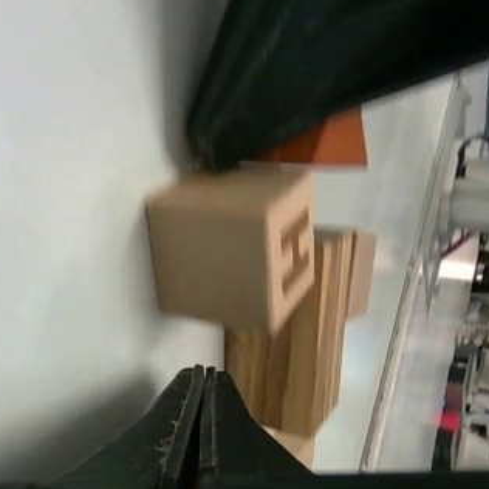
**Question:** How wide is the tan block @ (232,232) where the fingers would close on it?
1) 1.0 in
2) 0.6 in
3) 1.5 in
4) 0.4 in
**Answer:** 3) 1.5 in

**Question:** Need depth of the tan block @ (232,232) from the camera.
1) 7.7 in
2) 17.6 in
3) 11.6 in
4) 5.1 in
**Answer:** 4) 5.1 in

